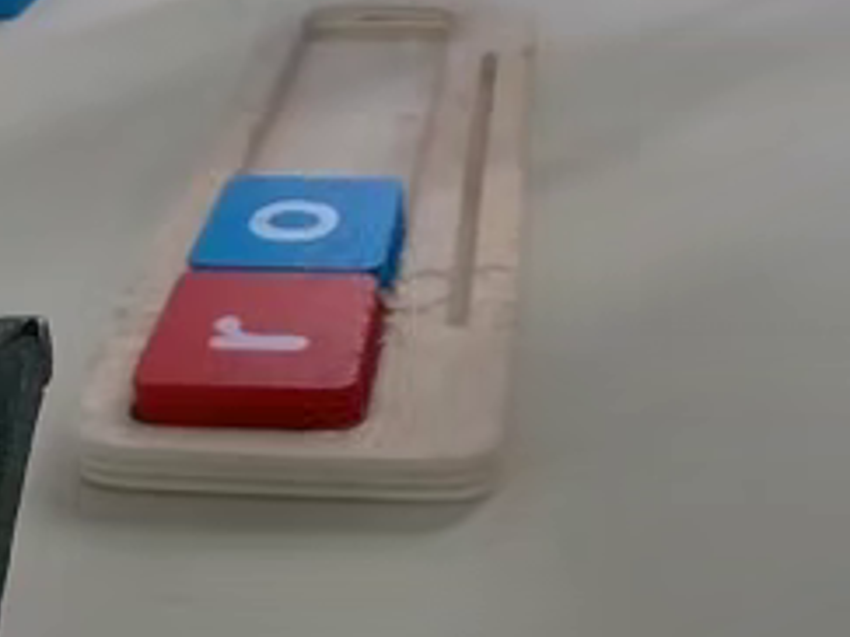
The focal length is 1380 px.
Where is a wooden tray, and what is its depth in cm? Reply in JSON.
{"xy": [383, 89], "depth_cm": 28.9}
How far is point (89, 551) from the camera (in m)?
0.180
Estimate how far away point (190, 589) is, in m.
0.173
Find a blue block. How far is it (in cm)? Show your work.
Pixel: (313, 225)
Opposite edges: (211, 216), (403, 234)
Apparent span = √((403 − 211)² + (234 − 216)²) = 193 px
True span ≈ 3.2 cm
Distance from the camera = focal length × true span / apparent span = 1380 × 3.2 / 193 = 22.9 cm
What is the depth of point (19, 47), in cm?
33.1
